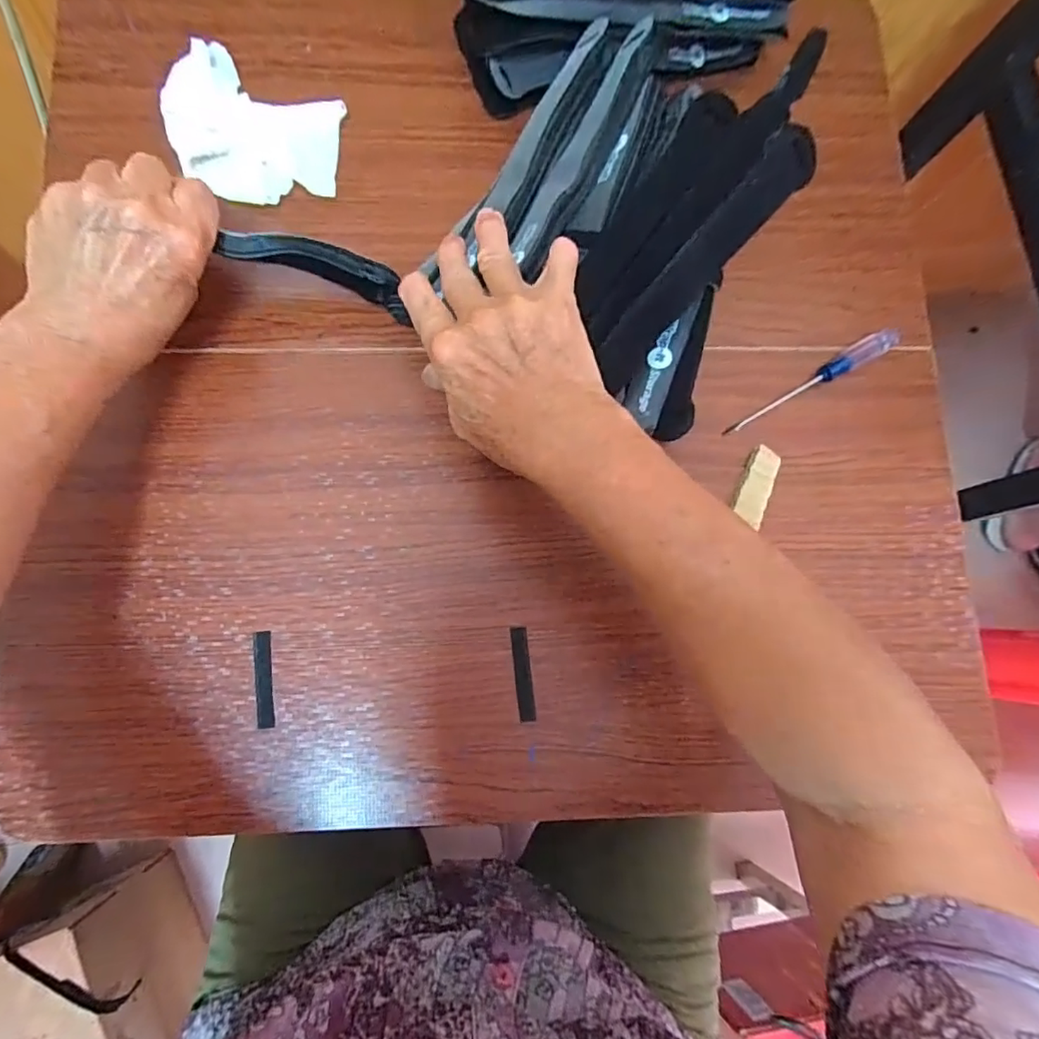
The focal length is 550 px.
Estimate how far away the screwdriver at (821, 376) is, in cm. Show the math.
Opposite edges: (723, 432), (896, 333)
Real size across the view ~ 12.9 cm
Size in the image = sqrt((896 - 723)**2 + (432 - 333)**2) = 199 px
Depth = focal length * real size / size in the image = 550 * 12.9 / 199 = 35.7 cm
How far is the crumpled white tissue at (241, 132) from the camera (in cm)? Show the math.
Opposite edges: (158, 95), (336, 180)
Real size across the view ~ 13.1 cm
Size in the image = sqrt((336 - 158)**2 + (180 - 95)**2) = 197 px
Depth = focal length * real size / size in the image = 550 * 13.1 / 197 = 36.6 cm
